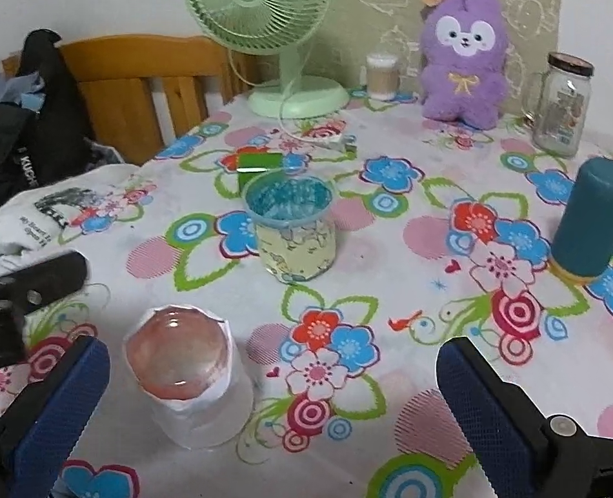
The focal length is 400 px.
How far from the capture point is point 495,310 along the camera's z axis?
0.975 feet

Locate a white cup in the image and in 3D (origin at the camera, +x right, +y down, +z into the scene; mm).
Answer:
(190,378), at (-59, 68, 192)

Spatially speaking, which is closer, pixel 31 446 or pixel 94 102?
pixel 31 446

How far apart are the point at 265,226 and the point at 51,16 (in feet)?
3.48

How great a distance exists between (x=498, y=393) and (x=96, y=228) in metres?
0.43

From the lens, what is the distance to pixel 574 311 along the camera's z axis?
0.938 ft

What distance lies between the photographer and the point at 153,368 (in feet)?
0.63

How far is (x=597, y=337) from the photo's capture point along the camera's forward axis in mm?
262

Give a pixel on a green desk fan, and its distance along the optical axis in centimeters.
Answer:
[259,0], 44.7 centimeters

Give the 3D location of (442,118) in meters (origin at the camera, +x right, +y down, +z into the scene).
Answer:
(0.215, -0.199, 0.570)

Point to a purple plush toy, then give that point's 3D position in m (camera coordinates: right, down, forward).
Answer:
(466,59), at (0.240, -0.273, 0.502)

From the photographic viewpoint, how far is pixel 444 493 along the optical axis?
0.20 m

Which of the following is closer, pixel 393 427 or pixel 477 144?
pixel 393 427

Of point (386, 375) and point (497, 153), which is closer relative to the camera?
point (386, 375)

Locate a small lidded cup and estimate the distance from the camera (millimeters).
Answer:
(382,76), 623 millimeters

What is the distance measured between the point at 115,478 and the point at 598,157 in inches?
17.38

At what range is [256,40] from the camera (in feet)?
1.66

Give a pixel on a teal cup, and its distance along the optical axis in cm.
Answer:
(592, 217), 26.9 cm

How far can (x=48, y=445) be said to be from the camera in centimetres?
6.5

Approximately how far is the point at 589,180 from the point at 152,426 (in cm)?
37.5

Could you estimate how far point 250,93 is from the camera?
69.8cm

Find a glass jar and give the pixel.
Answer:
(562, 104)

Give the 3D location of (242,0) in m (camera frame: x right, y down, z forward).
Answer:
(-0.080, -0.329, 0.447)
